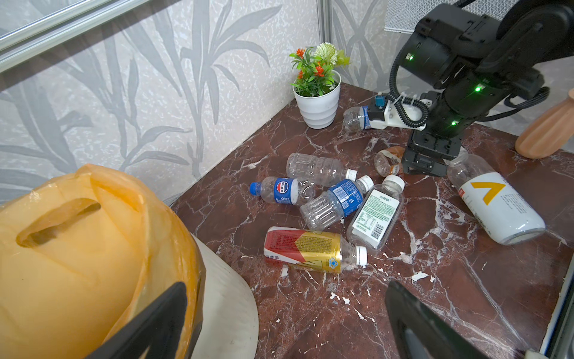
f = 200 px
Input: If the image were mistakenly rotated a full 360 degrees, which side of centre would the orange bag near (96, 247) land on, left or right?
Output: left
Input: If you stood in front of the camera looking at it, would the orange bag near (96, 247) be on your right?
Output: yes
